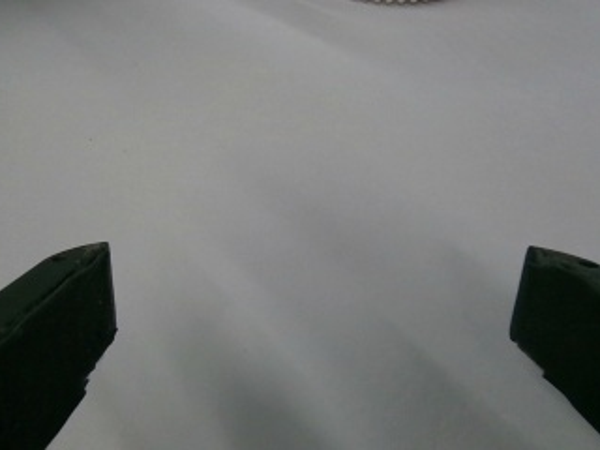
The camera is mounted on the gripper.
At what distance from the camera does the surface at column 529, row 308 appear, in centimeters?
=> About 9 cm.
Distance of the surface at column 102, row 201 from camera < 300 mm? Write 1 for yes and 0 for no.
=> 1
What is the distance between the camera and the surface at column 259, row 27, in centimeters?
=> About 24 cm.
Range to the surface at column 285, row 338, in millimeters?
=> About 127 mm.
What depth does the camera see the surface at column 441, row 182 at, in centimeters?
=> About 16 cm.
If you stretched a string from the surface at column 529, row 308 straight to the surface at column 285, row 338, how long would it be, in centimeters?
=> About 7 cm.
